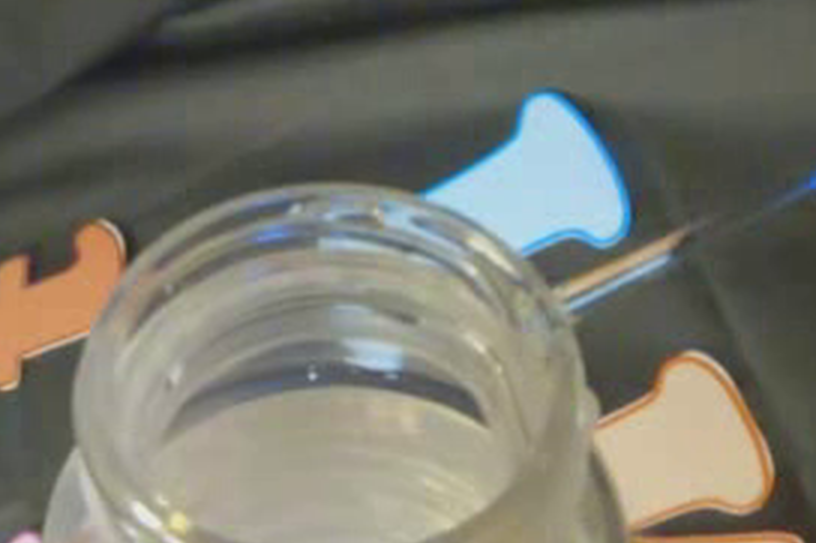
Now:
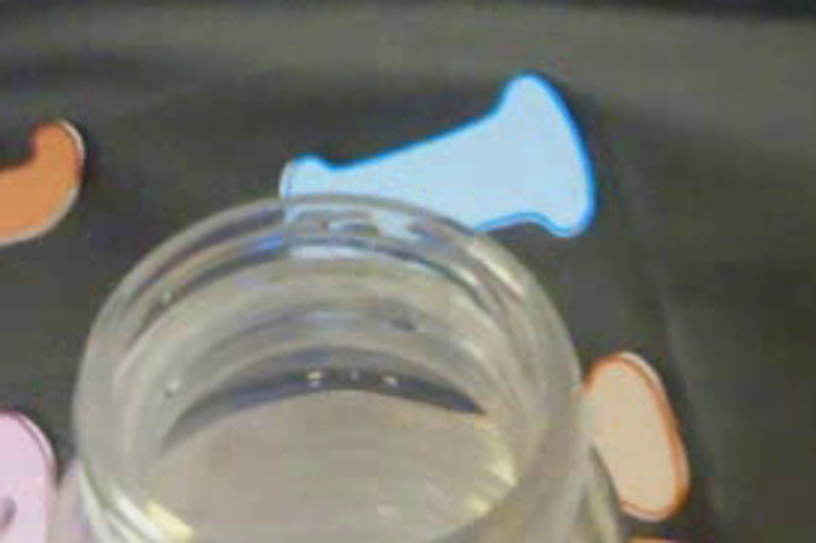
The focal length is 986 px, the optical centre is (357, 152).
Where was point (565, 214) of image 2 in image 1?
[602, 224]
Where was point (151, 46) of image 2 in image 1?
[173, 130]
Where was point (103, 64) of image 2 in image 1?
[129, 156]
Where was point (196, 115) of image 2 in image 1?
[231, 187]
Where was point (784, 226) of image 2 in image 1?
out of view
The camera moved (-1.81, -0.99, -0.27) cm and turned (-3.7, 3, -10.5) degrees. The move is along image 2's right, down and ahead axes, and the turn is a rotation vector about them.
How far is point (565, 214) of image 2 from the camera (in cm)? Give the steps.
Match in image 1: (602, 224)
Lens distortion: too large to triangulate
Estimated depth ≈ 82.4 cm
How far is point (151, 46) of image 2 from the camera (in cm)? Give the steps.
Match in image 1: (173, 130)
Lens distortion: too large to triangulate
Estimated depth ≈ 120.6 cm
